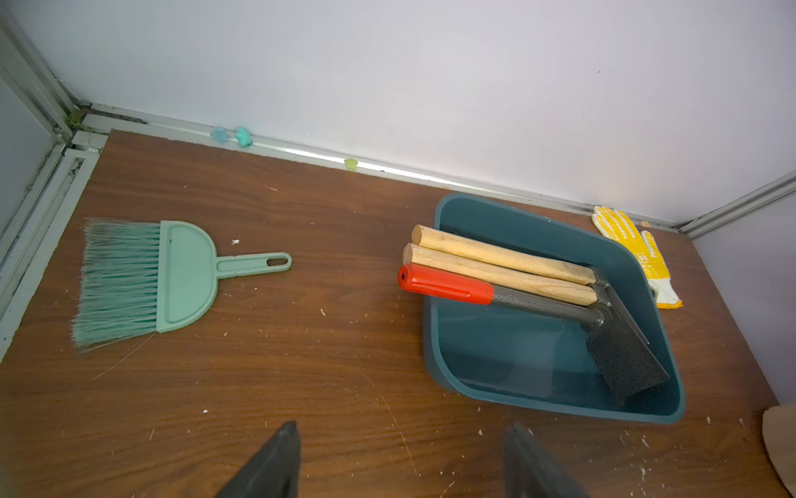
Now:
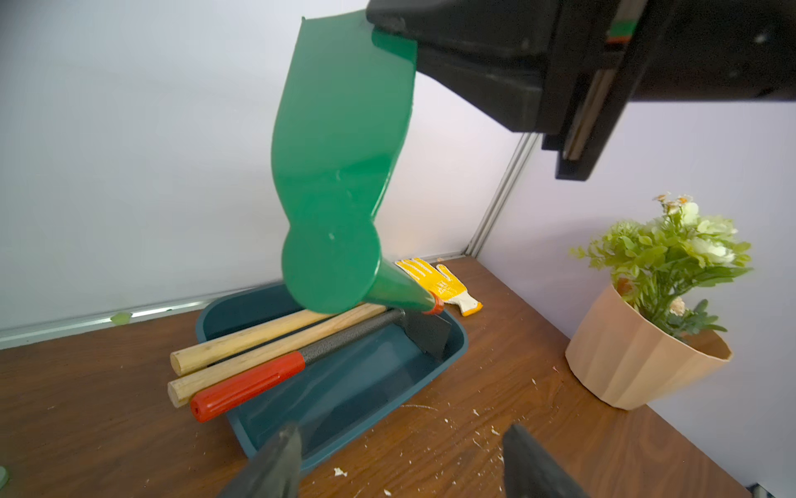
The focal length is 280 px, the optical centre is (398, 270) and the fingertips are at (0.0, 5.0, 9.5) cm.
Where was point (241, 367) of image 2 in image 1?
[455, 268]
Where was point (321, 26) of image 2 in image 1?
out of view
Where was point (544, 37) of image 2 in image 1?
out of view
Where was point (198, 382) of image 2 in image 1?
[427, 258]
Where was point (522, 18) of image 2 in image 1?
out of view
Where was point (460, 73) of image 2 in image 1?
out of view
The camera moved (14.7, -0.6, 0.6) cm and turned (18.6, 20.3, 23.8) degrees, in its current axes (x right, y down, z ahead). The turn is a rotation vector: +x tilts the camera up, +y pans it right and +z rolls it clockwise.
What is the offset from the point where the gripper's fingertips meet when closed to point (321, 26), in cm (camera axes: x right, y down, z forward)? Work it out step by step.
In image 1: out of view, so can't triangulate
Depth by eye ≈ 12.5 cm
Right of the camera ≈ -3.4 cm
Down from the camera ≈ -10.2 cm
From the fingertips = (right, down, depth) - fingertips = (-3.4, -10.2, 12.5) - (0.0, 5.0, 9.5) = (-3.4, -15.2, 3.0) cm
Between the fingers? no
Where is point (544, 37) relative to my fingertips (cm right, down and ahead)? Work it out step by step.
In image 1: out of view, so can't triangulate
Depth by eye ≈ 7.9 cm
Right of the camera ≈ 4.1 cm
Down from the camera ≈ -6.2 cm
From the fingertips = (right, down, depth) - fingertips = (4.1, -6.2, 7.9) - (0.0, 5.0, 9.5) = (4.1, -11.2, -1.6) cm
Between the fingers? no
